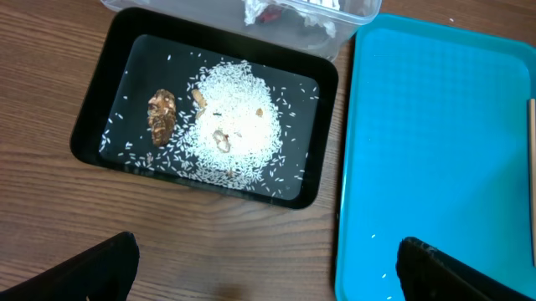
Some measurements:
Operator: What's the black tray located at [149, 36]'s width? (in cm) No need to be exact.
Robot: 19
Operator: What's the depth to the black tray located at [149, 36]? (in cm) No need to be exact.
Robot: 34
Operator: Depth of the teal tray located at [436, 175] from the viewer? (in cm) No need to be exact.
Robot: 37
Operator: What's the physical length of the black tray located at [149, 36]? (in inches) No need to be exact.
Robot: 11
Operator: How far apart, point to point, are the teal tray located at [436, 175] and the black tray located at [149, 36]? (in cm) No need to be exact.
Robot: 42
